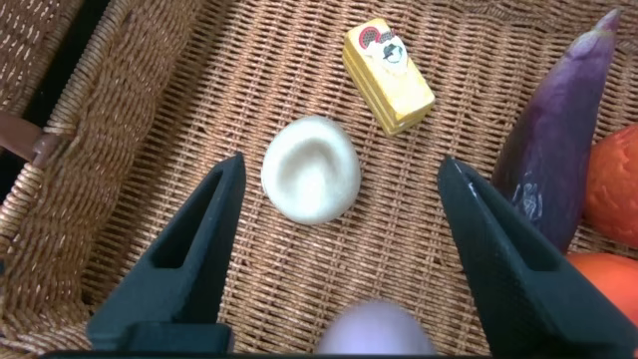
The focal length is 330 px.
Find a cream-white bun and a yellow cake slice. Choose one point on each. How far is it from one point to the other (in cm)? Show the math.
Cream-white bun: pixel (311, 168), depth ≈ 18.4 cm
Yellow cake slice: pixel (389, 78), depth ≈ 18.5 cm
Gap across the image ≈ 6.8 cm
Depth gap = 18.5 − 18.4 = 0.1 cm
Total distance = √(gap across the image² + depth gap²) = √(6.8² + 0.1²) = 6.8 cm
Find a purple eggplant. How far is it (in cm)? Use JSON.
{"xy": [559, 149], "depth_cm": 17.3}
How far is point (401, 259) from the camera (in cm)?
20.3
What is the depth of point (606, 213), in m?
0.174
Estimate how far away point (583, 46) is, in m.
0.195
